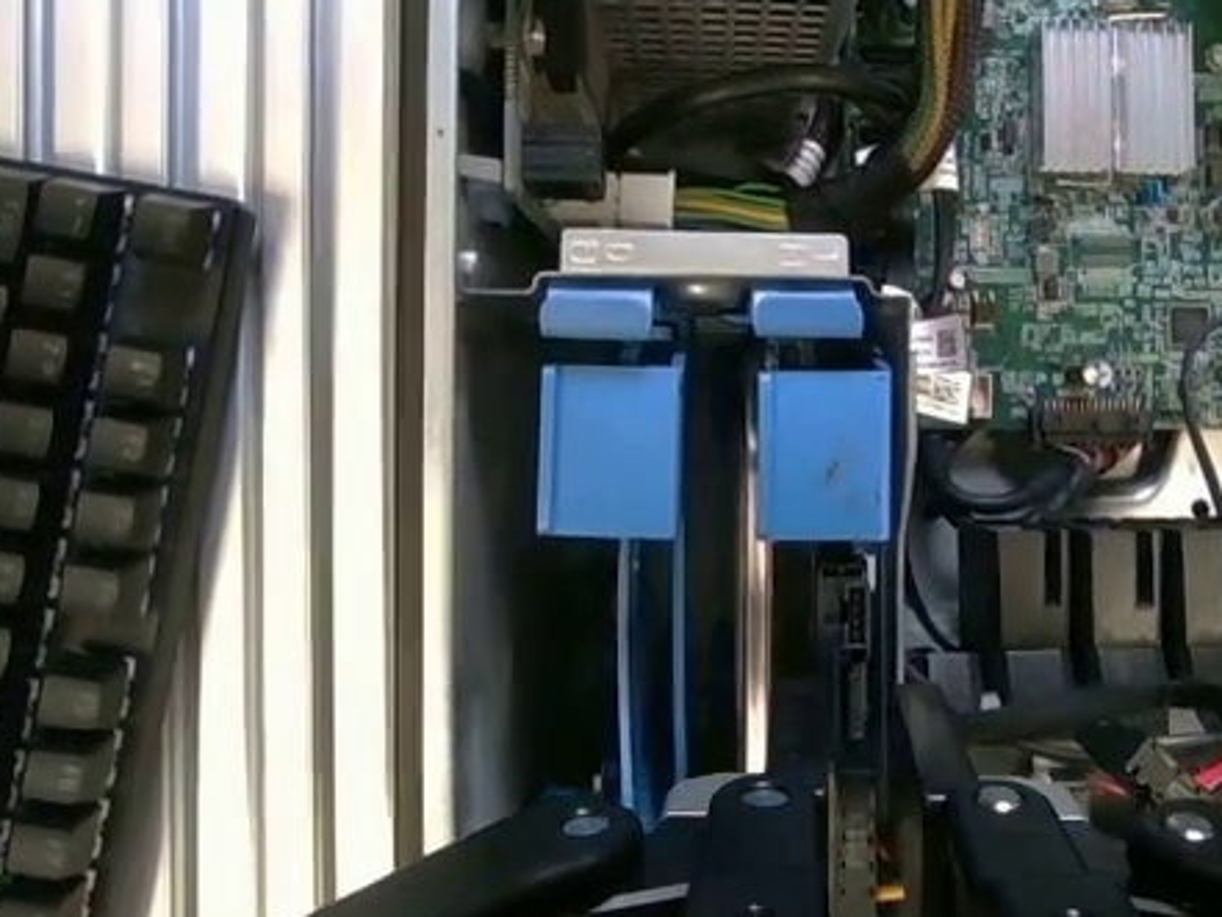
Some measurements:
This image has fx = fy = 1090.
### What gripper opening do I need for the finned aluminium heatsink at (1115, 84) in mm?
46 mm

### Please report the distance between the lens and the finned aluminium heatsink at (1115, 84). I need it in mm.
305 mm

